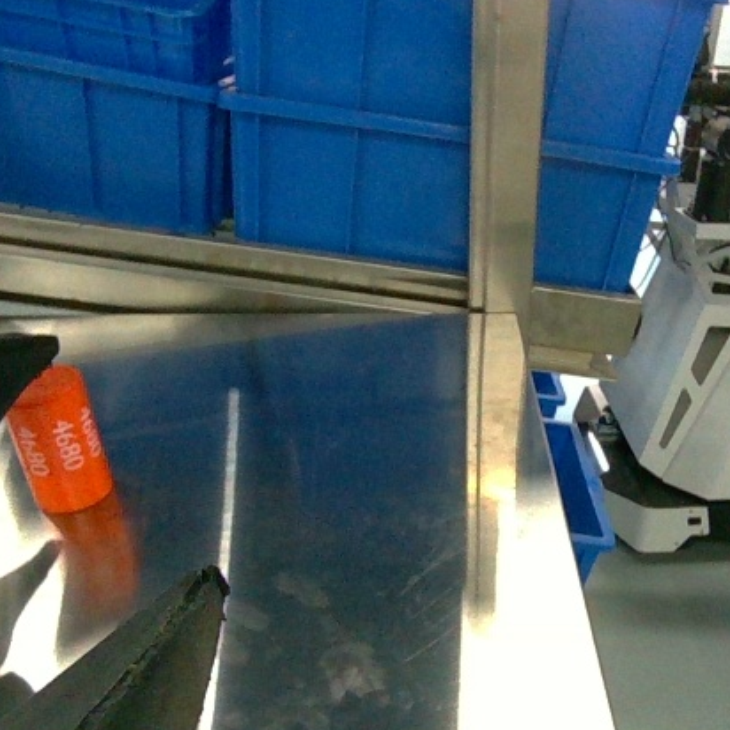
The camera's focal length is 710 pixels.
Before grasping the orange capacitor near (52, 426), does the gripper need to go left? yes
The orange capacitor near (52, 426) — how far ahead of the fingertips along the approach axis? 0.283 meters
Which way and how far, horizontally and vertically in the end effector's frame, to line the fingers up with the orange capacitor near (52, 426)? 0.242 meters to the left and 0.139 meters down
